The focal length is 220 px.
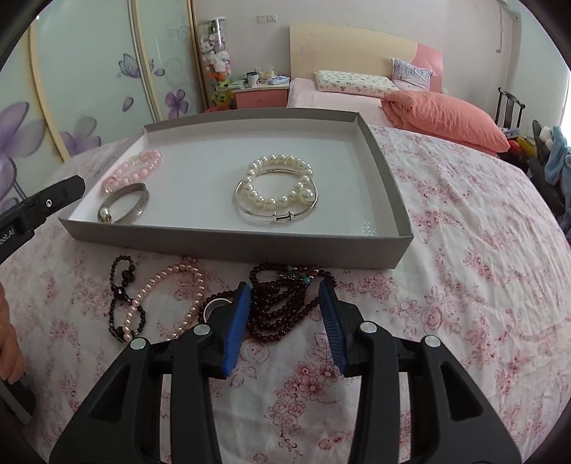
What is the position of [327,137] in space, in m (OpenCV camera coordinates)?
(0.053, -0.117, 0.254)

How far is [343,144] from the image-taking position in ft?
0.803

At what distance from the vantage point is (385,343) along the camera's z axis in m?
0.065

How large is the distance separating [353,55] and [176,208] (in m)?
2.074

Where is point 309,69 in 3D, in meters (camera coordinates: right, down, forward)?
(0.221, -1.436, 1.560)

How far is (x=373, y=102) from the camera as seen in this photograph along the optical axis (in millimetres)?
1236

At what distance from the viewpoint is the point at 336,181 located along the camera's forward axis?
198mm

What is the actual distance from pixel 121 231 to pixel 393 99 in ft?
4.549

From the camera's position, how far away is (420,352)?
0.061m

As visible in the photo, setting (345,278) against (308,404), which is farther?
(345,278)

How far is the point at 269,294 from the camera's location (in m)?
0.127

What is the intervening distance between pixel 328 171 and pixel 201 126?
19.5cm

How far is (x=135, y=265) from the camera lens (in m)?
0.146

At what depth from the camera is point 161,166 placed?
9.30 inches

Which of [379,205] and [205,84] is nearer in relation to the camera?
[379,205]

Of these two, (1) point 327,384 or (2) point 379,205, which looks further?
(2) point 379,205

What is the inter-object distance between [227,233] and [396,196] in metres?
0.114
